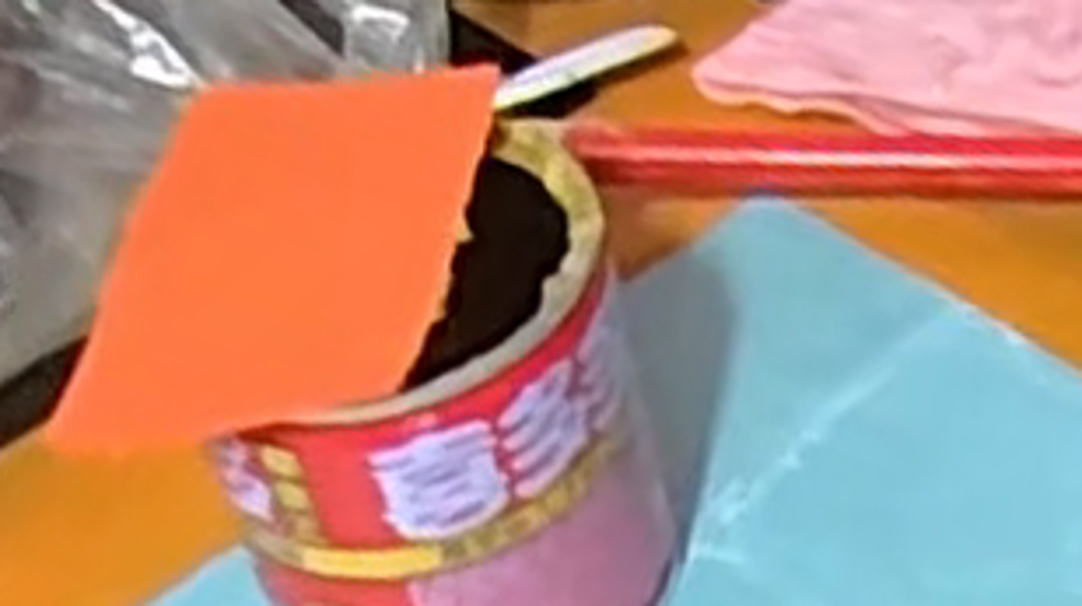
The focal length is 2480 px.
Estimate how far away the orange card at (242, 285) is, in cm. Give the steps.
Edges: (51, 443), (493, 73)
Physical size ~ 8.4 cm
Size in the image = sqrt((493 - 51)**2 + (443 - 73)**2) = 576 px
Distance from the camera = focal length * physical size / size in the image = 2480 * 8.4 / 576 = 36.2 cm
